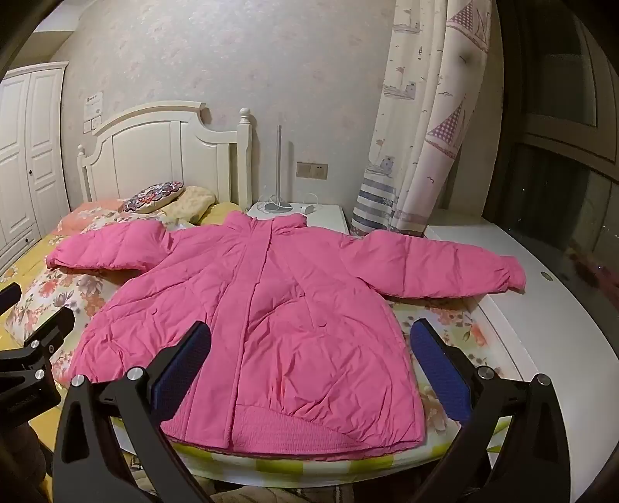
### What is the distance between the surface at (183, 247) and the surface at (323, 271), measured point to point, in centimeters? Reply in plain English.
Close to 32.4 cm.

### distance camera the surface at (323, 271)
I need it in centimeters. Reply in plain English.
Estimated at 48.9 cm.

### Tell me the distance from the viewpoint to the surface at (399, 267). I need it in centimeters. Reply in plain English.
Estimated at 47.4 cm.

